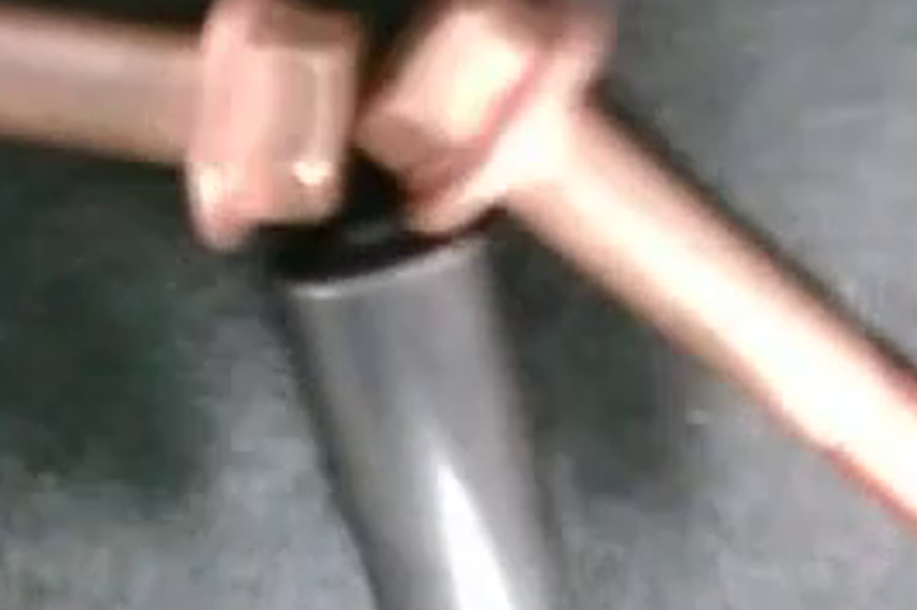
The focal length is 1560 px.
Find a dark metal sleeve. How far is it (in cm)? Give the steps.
Position in the image: (429, 429)
Endpoints: (324, 459), (523, 414)
Apparent size = √((523 - 324)² + (459 - 414)²) = 204 px
Real size ≈ 1.8 cm
Depth = focal length × real size / apparent size = 1560 × 1.8 / 204 = 13.8 cm
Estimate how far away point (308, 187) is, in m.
0.13
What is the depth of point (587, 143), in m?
0.13
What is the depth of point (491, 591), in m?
0.14
